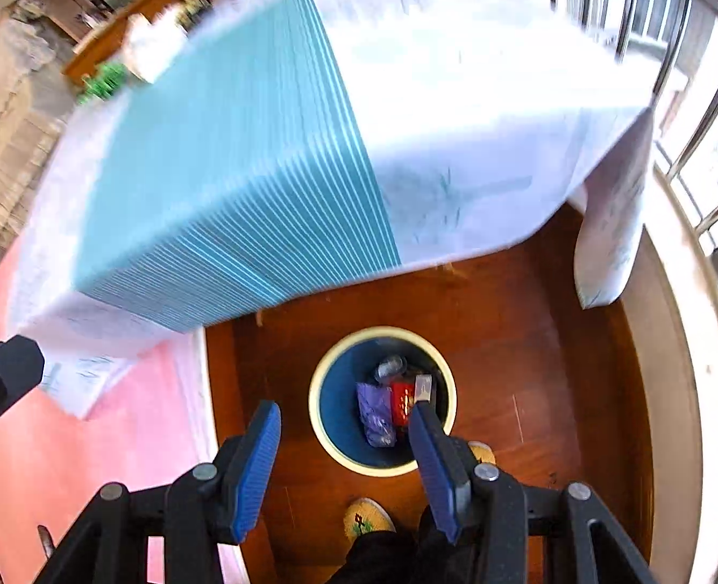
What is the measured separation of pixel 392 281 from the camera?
0.804 meters

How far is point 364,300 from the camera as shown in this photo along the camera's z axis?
2.648 feet

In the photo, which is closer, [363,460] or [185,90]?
[185,90]

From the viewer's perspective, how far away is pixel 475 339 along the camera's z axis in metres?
0.714

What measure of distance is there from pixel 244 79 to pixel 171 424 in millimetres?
461

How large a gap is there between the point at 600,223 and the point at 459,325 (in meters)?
0.528

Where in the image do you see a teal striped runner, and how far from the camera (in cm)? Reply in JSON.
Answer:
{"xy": [235, 166], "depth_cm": 15.1}

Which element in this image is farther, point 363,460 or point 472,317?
point 472,317

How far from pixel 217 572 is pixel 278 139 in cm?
16.9

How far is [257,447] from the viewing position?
0.089 meters

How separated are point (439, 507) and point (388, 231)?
16.7cm

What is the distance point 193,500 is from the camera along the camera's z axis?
0.058 metres

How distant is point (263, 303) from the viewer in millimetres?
268

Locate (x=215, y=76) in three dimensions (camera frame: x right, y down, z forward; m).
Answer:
(-0.106, -0.170, 0.197)

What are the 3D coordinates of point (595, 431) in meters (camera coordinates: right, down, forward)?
(0.562, 0.308, 0.571)

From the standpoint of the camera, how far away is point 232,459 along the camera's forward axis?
8.1 cm

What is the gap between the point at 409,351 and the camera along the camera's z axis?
594mm

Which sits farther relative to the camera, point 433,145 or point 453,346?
point 453,346
